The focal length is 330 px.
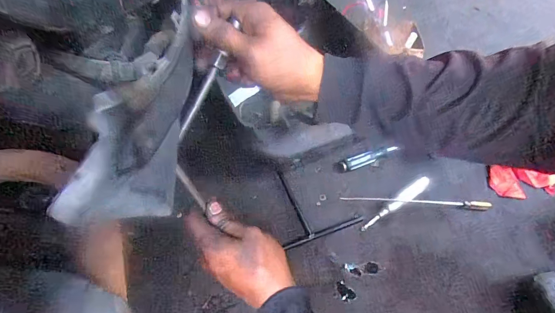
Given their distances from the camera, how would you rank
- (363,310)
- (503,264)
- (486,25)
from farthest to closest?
(486,25), (503,264), (363,310)

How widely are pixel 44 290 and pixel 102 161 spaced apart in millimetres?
105

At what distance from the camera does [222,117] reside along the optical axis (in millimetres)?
520

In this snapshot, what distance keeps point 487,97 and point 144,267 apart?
0.390m

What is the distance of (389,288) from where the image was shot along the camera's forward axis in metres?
0.528

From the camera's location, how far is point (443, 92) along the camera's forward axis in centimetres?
29.8

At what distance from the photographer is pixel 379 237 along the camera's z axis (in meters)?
0.588

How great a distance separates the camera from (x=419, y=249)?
0.583 meters

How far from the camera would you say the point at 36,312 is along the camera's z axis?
0.166 meters

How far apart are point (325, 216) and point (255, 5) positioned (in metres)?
0.393

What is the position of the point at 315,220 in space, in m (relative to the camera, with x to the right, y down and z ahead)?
(0.067, 0.114, 0.583)

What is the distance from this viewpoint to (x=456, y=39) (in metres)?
1.187

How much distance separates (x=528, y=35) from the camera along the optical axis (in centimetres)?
129.3

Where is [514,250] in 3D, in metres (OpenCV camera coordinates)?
(0.411, 0.162, 0.569)

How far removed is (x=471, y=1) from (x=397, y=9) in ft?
0.820

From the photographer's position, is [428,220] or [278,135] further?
[428,220]

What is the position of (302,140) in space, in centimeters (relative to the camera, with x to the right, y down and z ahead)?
(4.4, -2.9, 57.8)

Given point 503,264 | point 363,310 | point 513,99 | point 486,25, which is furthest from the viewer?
point 486,25

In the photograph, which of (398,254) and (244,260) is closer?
(244,260)

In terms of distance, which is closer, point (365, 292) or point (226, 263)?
point (226, 263)

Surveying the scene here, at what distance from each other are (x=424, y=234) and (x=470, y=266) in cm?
8.4

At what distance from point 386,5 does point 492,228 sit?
554 mm

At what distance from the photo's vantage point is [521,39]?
1290 mm
